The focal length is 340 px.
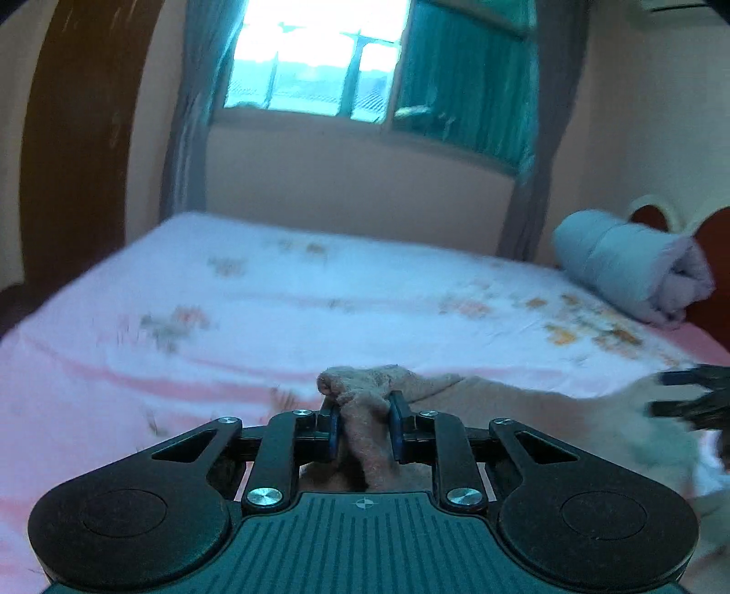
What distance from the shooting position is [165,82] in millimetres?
1108

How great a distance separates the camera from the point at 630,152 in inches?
50.18

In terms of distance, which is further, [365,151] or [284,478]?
[365,151]

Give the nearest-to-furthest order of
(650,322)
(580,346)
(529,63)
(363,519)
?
1. (363,519)
2. (580,346)
3. (650,322)
4. (529,63)

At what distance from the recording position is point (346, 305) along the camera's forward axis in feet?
1.79

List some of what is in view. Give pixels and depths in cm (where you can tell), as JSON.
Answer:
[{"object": "rolled grey quilt", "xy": [629, 265], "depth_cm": 85.1}, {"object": "curtained window", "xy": [319, 60]}, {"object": "brown door", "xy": [73, 136]}]

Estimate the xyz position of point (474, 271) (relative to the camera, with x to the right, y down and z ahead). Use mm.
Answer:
(312, -127, 937)

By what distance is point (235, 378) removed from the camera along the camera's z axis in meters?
0.32

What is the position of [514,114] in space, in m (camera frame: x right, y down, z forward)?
(0.851, -1.140, 1.567)

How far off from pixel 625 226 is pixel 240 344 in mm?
1247

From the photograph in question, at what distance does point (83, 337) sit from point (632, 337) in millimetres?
1092

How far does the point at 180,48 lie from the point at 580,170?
2.29 metres

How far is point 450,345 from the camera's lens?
47.1 centimetres

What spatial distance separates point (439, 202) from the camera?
1.62 metres

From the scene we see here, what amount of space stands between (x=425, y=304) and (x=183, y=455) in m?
0.56

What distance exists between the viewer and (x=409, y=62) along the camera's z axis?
142.6cm

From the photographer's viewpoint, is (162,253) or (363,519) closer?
(363,519)

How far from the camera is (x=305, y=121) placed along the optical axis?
1.36 meters
